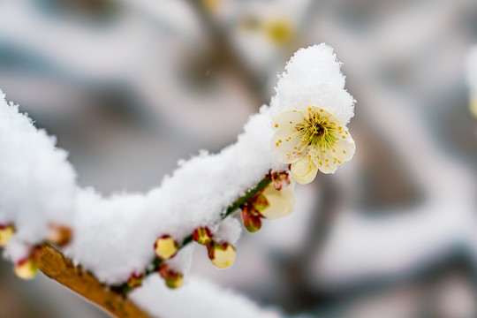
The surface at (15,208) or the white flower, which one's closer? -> The surface at (15,208).
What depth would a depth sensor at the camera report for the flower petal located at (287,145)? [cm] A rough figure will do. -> ~18 centimeters.
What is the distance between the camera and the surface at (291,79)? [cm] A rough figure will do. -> ~17 centimeters.
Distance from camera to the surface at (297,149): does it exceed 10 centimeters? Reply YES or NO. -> YES.
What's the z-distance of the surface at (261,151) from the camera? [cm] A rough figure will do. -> ~19 centimeters.
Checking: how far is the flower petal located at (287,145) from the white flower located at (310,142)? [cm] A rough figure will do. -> ~1 centimeter.
